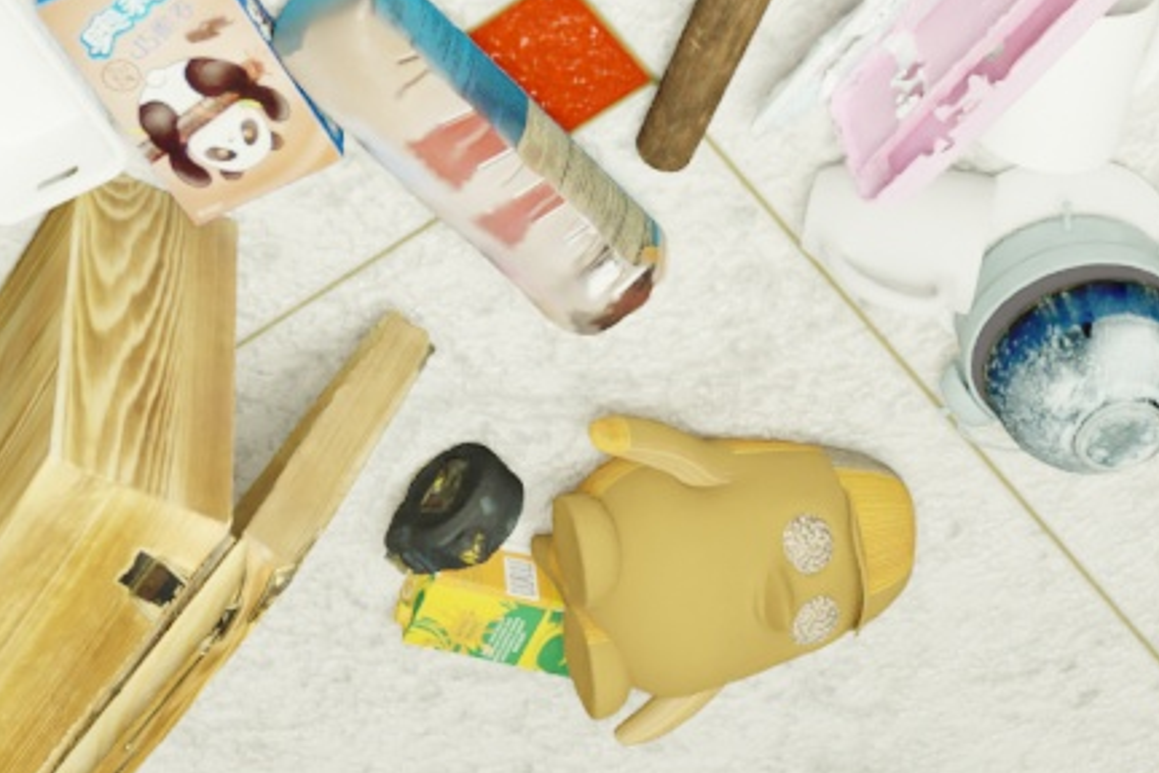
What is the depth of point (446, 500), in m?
1.340
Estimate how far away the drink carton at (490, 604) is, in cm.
142.7
